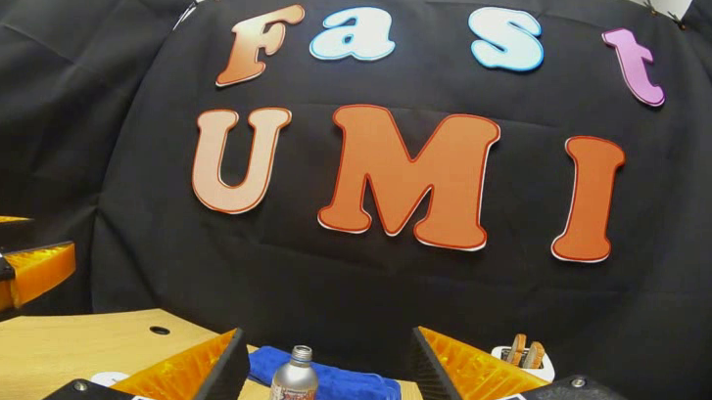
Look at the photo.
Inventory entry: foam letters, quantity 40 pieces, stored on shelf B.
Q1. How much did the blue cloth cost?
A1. Can't tell from the photo.

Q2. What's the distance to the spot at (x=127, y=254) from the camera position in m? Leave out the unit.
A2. 0.735

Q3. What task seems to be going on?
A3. The gripper seems to be open over a table with a few items on it, perhaps about to pick one up, but the exact task isn't clear.

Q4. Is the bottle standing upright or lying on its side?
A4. The bottle is standing upright.

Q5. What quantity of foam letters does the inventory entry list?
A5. The entry lists 40 pieces.

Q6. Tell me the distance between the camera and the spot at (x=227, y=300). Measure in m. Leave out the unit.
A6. 0.692

